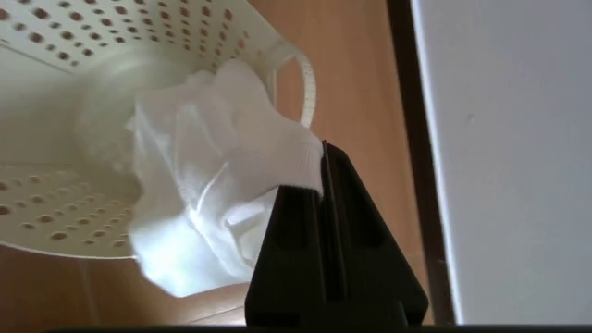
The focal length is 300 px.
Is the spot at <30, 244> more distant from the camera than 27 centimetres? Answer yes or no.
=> yes
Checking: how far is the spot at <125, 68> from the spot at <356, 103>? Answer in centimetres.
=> ~54 centimetres
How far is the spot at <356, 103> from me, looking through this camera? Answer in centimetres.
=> Close to 79 centimetres.
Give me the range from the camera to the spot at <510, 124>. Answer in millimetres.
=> The depth is 554 millimetres.
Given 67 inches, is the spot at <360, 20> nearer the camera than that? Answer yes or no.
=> yes
